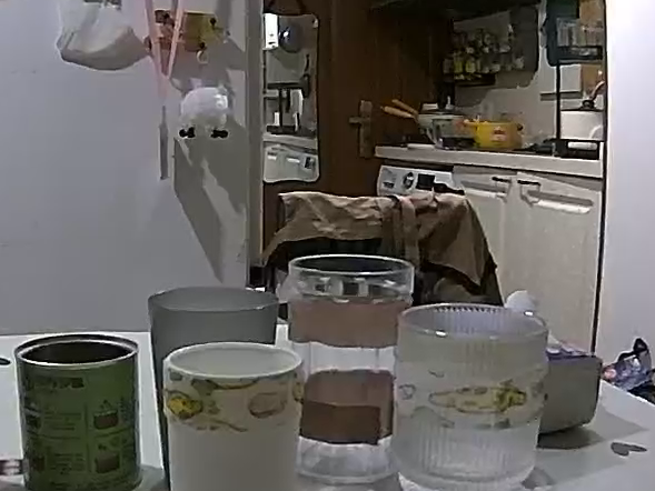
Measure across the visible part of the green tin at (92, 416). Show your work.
Physical size ≈ 6.5 cm
Opposite edges: (21, 418), (136, 416)
Size in pixels = √((136 − 21)² + (418 − 416)²) = 115 px
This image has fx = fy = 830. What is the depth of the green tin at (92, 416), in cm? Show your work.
Depth = focal length × physical size ÷ size in pixels = 830 × 6.5 ÷ 115 = 46.9 cm
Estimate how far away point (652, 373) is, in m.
1.798
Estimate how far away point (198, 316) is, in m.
0.443
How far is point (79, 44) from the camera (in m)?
1.353
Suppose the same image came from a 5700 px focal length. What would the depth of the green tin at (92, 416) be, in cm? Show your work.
Depth = focal length × physical size ÷ size in pixels = 5700 × 6.5 ÷ 115 = 322.2 cm
